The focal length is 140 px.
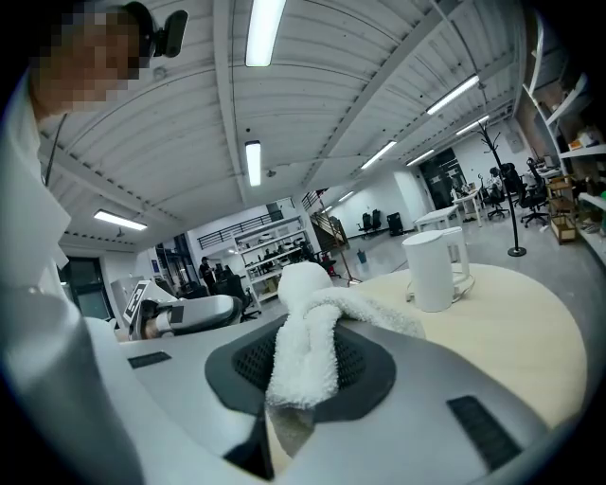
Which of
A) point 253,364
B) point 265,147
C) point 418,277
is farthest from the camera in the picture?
point 265,147

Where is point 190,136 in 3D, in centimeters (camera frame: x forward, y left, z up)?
(129.5, 146.5, 135.9)

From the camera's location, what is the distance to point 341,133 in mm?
2167

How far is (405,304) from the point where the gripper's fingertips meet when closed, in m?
0.561

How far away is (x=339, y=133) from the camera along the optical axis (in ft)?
7.227

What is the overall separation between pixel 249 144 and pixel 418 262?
2.101m

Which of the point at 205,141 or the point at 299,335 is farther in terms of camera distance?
the point at 205,141

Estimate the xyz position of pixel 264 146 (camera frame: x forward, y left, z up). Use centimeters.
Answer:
(208.1, 67.0, 160.5)

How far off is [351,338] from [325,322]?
0.063 ft

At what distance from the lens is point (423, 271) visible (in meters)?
0.366

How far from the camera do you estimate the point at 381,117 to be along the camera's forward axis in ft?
6.722

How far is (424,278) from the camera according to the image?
14.49 inches

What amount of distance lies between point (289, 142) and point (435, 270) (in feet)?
8.876

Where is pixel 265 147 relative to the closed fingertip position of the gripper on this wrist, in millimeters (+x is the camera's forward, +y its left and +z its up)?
(2010, 656, 1663)

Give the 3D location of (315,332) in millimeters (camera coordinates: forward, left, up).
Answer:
(78, -7, -55)

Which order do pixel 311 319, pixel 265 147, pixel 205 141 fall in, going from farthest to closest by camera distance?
pixel 265 147
pixel 205 141
pixel 311 319

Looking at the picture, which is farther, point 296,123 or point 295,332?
point 296,123

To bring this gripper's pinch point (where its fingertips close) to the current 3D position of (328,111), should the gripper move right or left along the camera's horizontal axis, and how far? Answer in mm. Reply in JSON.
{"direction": "right", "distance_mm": 367}

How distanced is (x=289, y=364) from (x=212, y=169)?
9.298 feet

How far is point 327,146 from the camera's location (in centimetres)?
262.1

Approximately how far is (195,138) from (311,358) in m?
2.406

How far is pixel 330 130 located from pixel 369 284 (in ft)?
8.864

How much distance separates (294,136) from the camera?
2107 mm

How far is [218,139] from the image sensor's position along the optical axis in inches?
61.70

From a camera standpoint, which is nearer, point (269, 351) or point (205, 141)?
point (269, 351)

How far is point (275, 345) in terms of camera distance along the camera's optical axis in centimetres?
7.9

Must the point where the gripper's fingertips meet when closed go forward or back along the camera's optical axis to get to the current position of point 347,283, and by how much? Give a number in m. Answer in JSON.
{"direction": "forward", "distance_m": 2.723}
